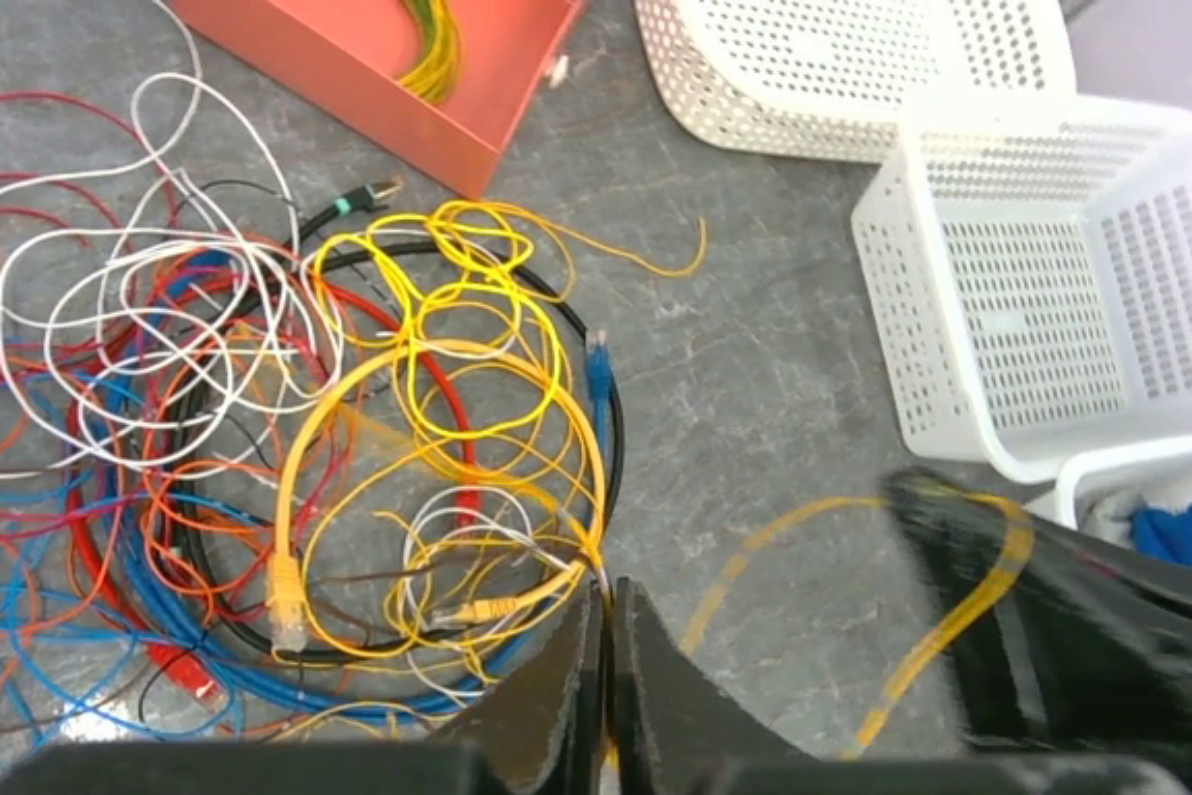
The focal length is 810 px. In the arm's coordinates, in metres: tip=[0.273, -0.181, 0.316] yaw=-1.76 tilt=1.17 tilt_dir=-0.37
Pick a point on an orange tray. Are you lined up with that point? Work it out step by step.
Orange tray: at (338, 52)
Where the gripper would land if lowered vertically: (388, 672)
Error right in the image ≈ -0.055 m
Error up in the image ≈ 0.309 m
Image right, in the arm's axes = (cos(yaw), sin(yaw)) = (cos(-1.76), sin(-1.76)) = (-0.188, -0.982)
Image up, in the arm's axes = (-sin(yaw), cos(yaw)) = (0.982, -0.188)
Move = error right × image right + error up × image up = -0.055 × (-0.188, -0.982) + 0.309 × (0.982, -0.188) = (0.314, -0.004) m
Target = tip + move = (0.273, -0.181) + (0.314, -0.004) = (0.587, -0.185) m
Distance to move = √(0.314² + (-0.004)²) = 0.314 m
Lined up (within 0.02 m)? 0.314 ≥ 0.02, so no
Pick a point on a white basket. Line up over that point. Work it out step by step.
White basket: at (764, 87)
Where the gripper would land if lowered vertically: (388, 672)
Error right in the image ≈ 0.186 m
Error up in the image ≈ 0.346 m
Image right, in the arm's axes = (cos(yaw), sin(yaw)) = (cos(-1.76), sin(-1.76)) = (-0.188, -0.982)
Image up, in the arm's axes = (-sin(yaw), cos(yaw)) = (0.982, -0.188)
Move = error right × image right + error up × image up = 0.186 × (-0.188, -0.982) + 0.346 × (0.982, -0.188) = (0.305, -0.248) m
Target = tip + move = (0.273, -0.181) + (0.305, -0.248) = (0.578, -0.429) m
Distance to move = √(0.305² + (-0.248)²) = 0.393 m
Lined up to begin with (within 0.02 m)? 0.393 ≥ 0.02, so no
